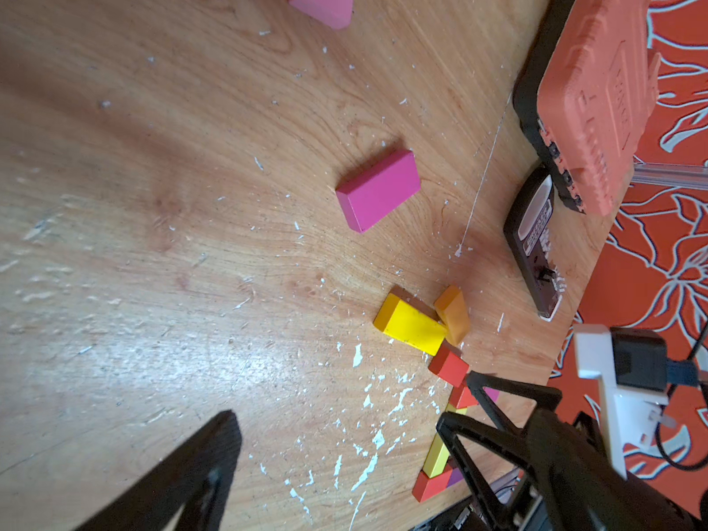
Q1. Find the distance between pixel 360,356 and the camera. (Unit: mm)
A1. 253 millimetres, roughly.

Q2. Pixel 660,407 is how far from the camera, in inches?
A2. About 7.1 inches from the camera.

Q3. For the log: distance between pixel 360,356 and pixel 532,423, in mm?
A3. About 173 millimetres, straight-line.

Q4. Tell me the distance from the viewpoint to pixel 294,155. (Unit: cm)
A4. The camera is 17.2 centimetres from pixel 294,155.

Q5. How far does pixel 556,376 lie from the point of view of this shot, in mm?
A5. I'd estimate 713 millimetres.

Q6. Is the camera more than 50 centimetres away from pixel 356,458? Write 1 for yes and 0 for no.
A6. 0

